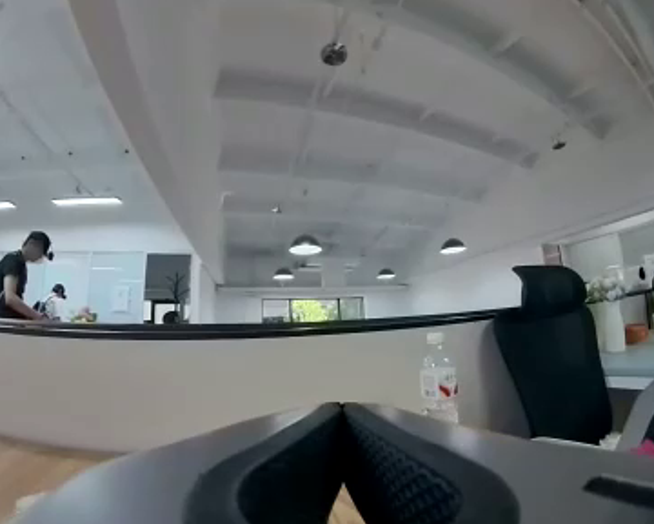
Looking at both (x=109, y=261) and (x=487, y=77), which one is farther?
(x=109, y=261)

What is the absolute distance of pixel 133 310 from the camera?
161.39 inches

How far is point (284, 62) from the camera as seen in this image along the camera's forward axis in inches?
101.69

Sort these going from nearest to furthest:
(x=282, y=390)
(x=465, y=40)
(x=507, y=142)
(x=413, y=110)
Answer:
(x=282, y=390) < (x=465, y=40) < (x=413, y=110) < (x=507, y=142)

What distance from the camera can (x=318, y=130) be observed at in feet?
11.732

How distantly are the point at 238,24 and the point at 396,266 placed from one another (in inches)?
208.73

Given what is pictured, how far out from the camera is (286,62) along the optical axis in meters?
2.583

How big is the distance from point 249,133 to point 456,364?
379.9 cm

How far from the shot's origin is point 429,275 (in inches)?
235.57

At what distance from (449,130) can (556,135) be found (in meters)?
1.874

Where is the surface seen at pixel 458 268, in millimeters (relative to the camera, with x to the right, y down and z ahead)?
(2965, 133, 5777)

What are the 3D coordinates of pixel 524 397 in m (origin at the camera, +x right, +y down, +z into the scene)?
(0.560, 0.385, 0.623)

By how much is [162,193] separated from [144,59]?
4.594 ft

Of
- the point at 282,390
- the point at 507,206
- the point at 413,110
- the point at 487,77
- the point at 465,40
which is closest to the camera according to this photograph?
the point at 282,390

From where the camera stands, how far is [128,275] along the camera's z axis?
13.807 ft

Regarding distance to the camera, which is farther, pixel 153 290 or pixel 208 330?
pixel 153 290

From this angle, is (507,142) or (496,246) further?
(496,246)

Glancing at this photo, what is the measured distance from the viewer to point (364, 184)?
4660mm

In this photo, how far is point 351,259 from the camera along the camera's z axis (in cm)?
620.4

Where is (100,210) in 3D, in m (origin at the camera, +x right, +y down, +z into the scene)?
(-4.241, -0.995, 4.309)

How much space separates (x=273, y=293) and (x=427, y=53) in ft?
16.562

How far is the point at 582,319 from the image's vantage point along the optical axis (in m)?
0.747

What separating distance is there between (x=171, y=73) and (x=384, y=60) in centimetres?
215.9
